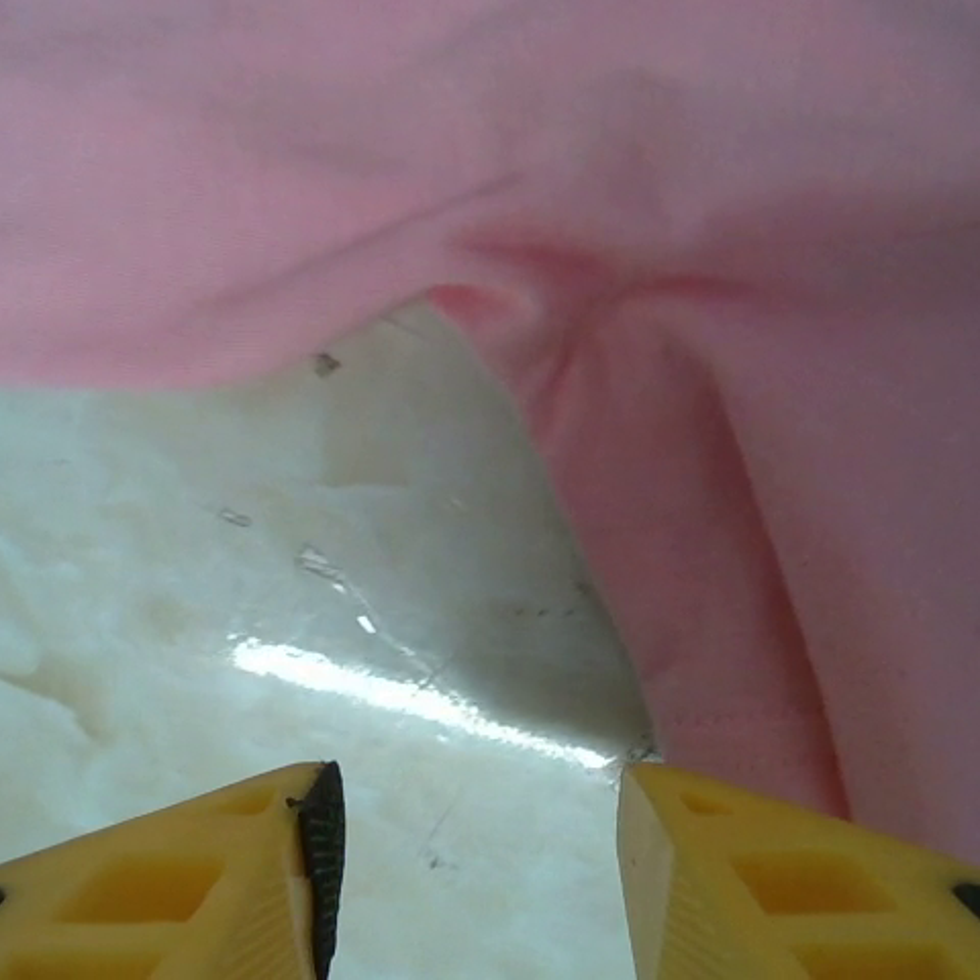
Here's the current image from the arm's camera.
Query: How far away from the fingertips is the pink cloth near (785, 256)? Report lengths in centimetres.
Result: approx 7.8 centimetres
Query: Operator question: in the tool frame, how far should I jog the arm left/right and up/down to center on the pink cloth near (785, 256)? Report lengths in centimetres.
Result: right: 4.0 centimetres, up: 5.6 centimetres
